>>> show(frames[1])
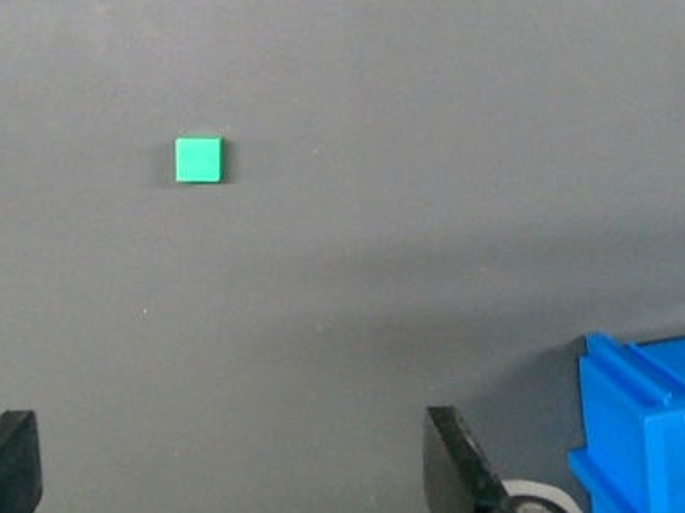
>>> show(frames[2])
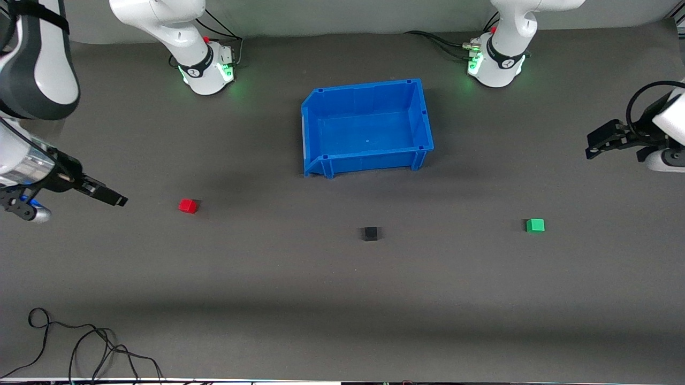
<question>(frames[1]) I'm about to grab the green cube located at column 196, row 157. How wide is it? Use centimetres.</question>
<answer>4.2cm</answer>
